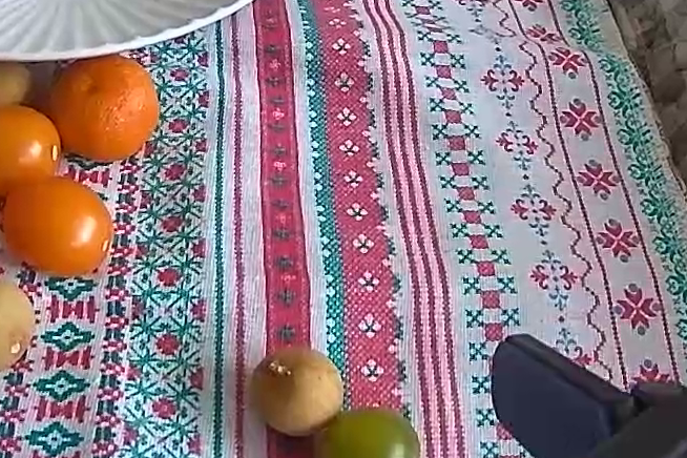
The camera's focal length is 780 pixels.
Question: will need to grip the orange tomato seen at x=59, y=228, how wide is it
Use cm. Round it.
Answer: Roughly 4 cm

Question: Can you tell me which is farther away, the green tomato seen at x=368, y=451 or the striped embroidered cloth?
Answer: The striped embroidered cloth

Question: How far would I have to move to get from the green tomato seen at x=368, y=451 to the striped embroidered cloth seen at x=409, y=162 in a straight line in cm? Round it.
Answer: Roughly 12 cm

